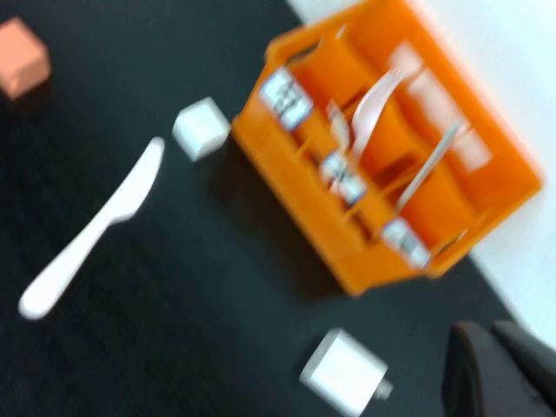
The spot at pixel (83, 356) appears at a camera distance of 39.7 centimeters.
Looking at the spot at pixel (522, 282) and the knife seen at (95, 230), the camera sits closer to the knife seen at (95, 230).
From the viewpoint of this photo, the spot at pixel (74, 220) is 42.0 centimeters away.
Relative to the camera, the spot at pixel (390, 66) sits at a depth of 48.5 centimeters.
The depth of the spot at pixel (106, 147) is 44.3 centimeters.
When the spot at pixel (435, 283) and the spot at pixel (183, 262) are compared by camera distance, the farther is the spot at pixel (435, 283).
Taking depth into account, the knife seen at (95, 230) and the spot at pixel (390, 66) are 29.6 centimeters apart.
